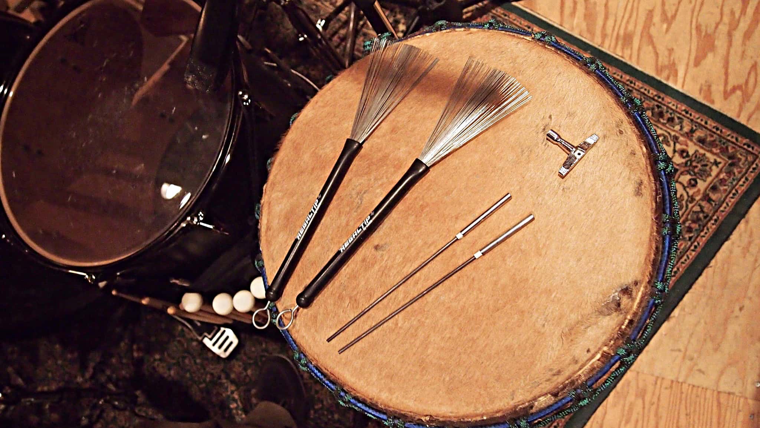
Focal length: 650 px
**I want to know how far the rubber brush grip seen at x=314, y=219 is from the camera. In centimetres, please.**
68.7 cm

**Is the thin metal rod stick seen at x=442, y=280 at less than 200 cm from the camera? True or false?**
true

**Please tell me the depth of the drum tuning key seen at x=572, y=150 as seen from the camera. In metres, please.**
0.647 m

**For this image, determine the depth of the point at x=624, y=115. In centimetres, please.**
65.4 cm

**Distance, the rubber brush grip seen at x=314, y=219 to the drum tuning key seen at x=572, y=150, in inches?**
10.7 in

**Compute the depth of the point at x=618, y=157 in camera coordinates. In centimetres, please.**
64.5 cm

